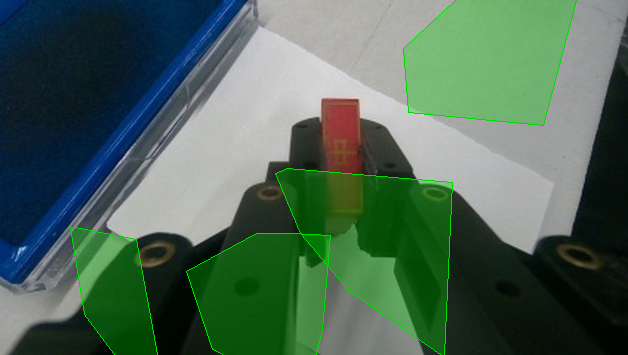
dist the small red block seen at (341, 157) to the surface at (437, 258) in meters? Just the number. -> 0.046
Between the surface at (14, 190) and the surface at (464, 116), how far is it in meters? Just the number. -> 0.172
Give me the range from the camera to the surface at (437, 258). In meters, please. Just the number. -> 0.065
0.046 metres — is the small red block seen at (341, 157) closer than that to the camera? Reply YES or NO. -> NO
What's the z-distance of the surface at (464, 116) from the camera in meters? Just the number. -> 0.140
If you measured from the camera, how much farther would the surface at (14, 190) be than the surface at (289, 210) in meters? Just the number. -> 0.033
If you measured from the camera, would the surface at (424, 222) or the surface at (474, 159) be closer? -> surface at (424, 222)
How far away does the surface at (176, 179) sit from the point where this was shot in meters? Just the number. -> 0.125
